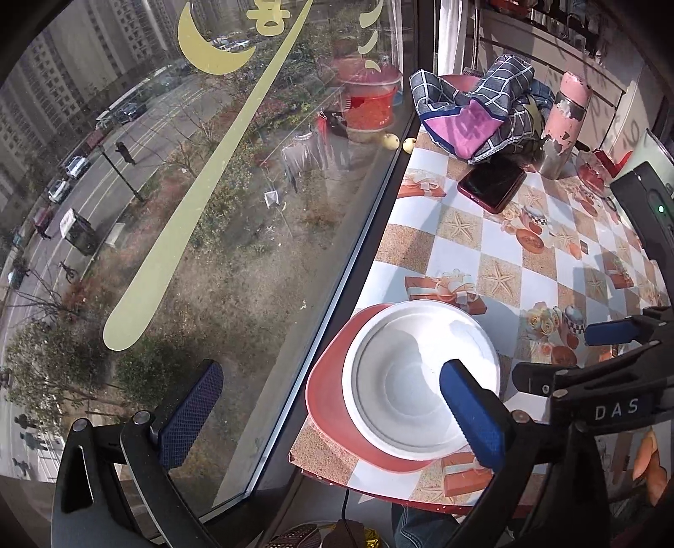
depth of the round white bowl near (415,377): 22 cm.
spatial distance point (425,228) to the round white bowl near (415,377): 18 cm.
camera depth of point (352,328): 23 cm.
depth reading for point (507,124): 27 cm.
point (419,207) depth from viewpoint: 32 cm.
camera range to point (438,143): 34 cm.
point (327,365) depth from viewpoint: 21 cm.
viewer distance to point (425,228): 31 cm.
